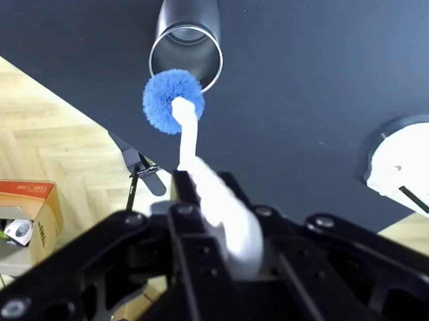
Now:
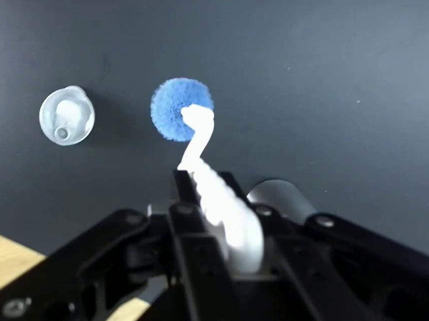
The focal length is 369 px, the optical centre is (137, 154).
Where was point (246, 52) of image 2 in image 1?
out of view
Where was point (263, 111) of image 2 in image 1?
out of view
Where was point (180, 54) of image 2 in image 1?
out of view
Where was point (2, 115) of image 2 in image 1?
out of view
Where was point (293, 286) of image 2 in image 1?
on the gripper
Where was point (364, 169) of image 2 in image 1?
out of view
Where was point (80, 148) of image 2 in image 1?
out of view
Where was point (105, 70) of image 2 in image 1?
out of view
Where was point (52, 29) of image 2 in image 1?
out of view
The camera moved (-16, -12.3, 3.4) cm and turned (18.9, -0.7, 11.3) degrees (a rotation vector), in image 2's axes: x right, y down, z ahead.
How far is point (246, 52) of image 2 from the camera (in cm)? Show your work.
In image 1: out of view, so can't triangulate
Depth ≈ 56.5 cm
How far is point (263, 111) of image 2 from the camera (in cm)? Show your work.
In image 1: out of view, so can't triangulate
Depth ≈ 58.9 cm
